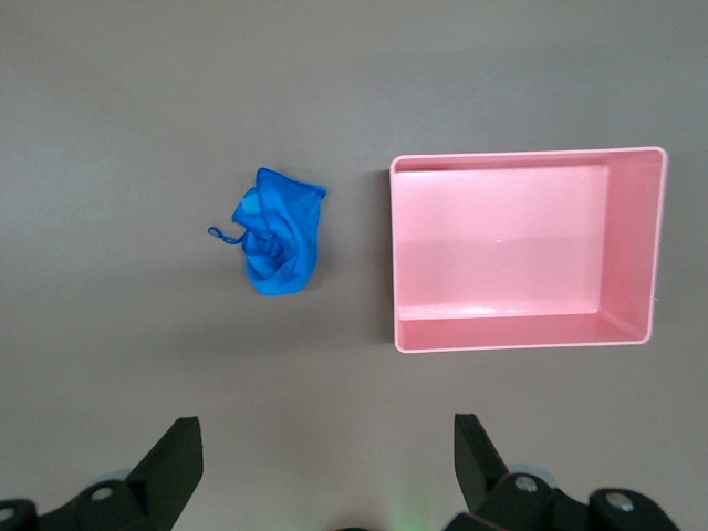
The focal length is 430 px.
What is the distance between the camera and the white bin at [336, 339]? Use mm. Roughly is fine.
This photo doesn't show any white bin.

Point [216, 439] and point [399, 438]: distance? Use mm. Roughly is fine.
Estimated: 289 mm.

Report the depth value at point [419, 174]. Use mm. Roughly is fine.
The depth is 595 mm.

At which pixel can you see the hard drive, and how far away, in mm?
This image doesn't seem to have a hard drive in it.

